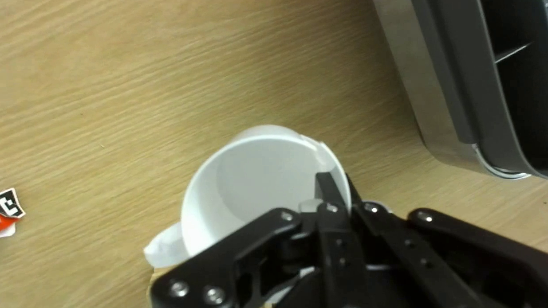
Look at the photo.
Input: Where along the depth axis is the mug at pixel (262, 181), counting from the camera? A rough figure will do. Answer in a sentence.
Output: I'd estimate 20 centimeters.
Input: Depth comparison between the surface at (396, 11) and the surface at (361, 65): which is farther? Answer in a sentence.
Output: The surface at (361, 65) is further away.
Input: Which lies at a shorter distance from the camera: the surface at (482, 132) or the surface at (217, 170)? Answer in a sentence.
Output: The surface at (217, 170) is nearer.
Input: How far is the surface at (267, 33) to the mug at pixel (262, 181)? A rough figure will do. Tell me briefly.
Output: Close to 19 centimeters.
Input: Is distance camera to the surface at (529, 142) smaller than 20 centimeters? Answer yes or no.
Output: no
